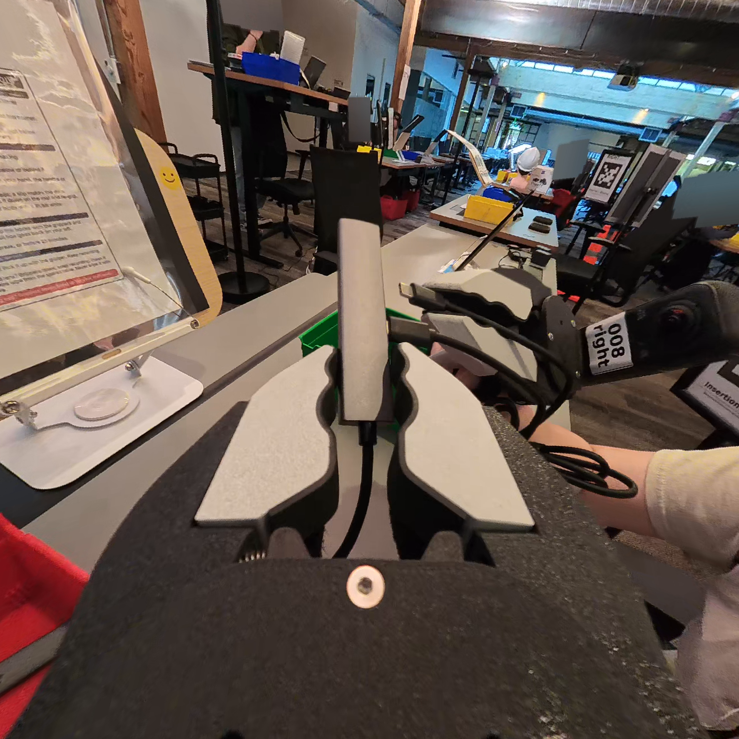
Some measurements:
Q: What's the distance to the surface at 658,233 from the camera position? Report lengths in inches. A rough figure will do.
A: approx. 71 in
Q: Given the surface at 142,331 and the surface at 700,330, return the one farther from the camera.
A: the surface at 142,331
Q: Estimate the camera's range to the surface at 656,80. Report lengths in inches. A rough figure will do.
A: approx. 189 in
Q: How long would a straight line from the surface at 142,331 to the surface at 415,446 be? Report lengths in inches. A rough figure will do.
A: approx. 16 in
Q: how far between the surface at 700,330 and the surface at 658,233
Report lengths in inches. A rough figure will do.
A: approx. 92 in
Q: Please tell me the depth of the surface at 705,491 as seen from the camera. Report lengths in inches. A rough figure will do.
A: approx. 12 in
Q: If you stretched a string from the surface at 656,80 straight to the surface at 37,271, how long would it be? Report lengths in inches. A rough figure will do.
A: approx. 311 in
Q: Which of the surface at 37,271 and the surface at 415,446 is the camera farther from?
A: the surface at 37,271
